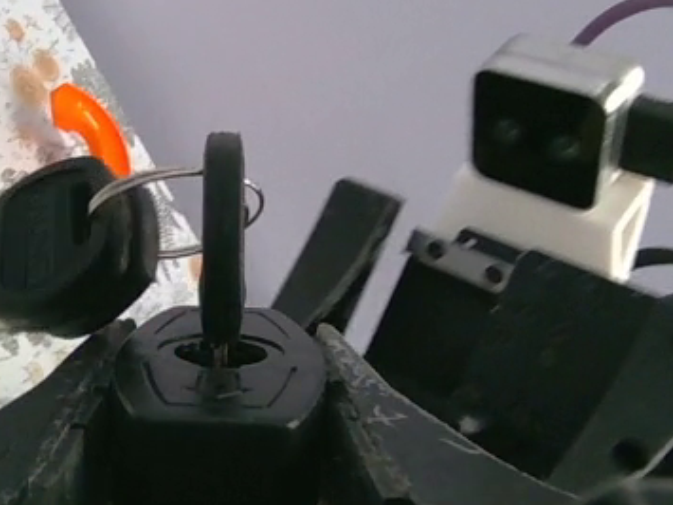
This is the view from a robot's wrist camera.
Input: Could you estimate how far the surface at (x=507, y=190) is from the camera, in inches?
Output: 10.3 inches.
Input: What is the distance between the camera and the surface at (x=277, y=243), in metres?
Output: 0.810 metres.
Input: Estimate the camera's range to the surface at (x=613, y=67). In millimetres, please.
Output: 238 millimetres.
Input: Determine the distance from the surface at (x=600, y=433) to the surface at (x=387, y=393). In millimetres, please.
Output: 113 millimetres.
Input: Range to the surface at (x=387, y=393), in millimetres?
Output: 109 millimetres.
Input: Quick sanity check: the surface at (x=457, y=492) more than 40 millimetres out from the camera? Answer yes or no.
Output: Yes.
